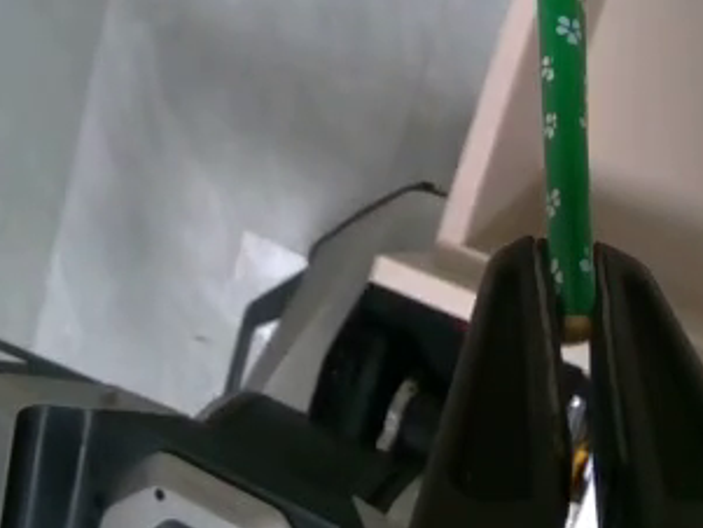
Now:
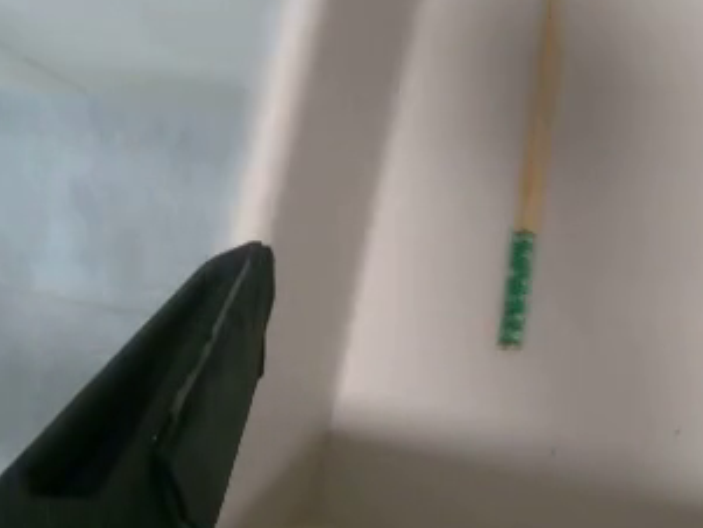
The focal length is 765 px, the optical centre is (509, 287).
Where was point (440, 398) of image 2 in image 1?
[639, 165]
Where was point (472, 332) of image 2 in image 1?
[673, 115]
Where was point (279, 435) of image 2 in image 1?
[521, 175]
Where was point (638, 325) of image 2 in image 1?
out of view
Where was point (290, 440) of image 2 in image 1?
[527, 180]
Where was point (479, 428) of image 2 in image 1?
[667, 193]
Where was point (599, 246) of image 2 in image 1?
out of view
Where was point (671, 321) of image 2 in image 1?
out of view
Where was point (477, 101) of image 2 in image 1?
out of view
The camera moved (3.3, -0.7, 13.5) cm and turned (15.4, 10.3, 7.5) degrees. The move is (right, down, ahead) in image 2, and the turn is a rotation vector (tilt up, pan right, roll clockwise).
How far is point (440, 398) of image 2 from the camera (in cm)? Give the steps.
Match in image 1: (639, 165)
Lens distortion: small
Without the rotation = (639, 165) rotated by (-15.4, -10.3, -7.5) degrees = (496, 366)
Disparity in x = 496 − 440 = 56 px
Pixels from centre = 496 − 509 = -13 px
Depth = (focal length × move right − pixels from centre × move ahead) / disparity = (765 × 3.3 − (-13) × 13.5) / 56 = (2524.5 − (-175.5)) / 56 = 2700 / 56 = 48.2 cm
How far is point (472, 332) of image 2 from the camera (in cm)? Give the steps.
Match in image 1: (673, 115)
Lens distortion: small
Without the rotation = (673, 115) rotated by (-15.4, -10.3, -7.5) degrees = (521, 315)
Disparity in x = 521 − 472 = 49 px
Pixels from centre = 521 − 509 = 12 px
Depth = (focal length × move right − pixels from centre × move ahead) / disparity = (765 × 3.3 − 12 × 13.5) / 49 = (2524.5 − 162) / 49 = 2362.5 / 49 = 48.2 cm
